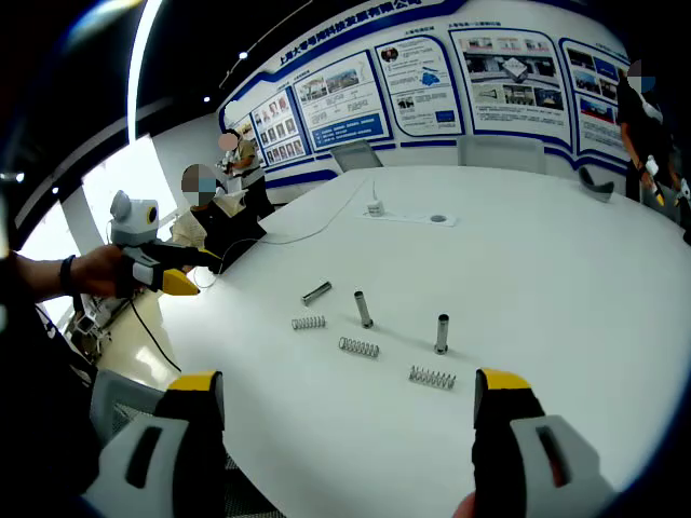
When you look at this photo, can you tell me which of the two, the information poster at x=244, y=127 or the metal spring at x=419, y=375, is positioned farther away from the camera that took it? The information poster
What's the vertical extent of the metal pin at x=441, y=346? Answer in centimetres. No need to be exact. 6 cm
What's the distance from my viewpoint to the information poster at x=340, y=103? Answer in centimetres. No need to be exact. 206 cm
